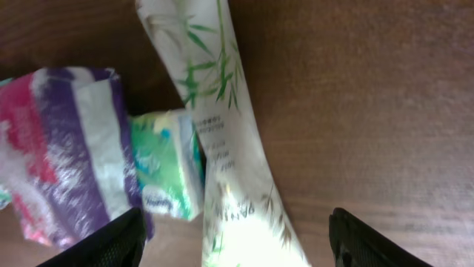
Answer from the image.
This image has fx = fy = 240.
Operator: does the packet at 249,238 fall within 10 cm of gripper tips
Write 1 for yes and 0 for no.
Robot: 1
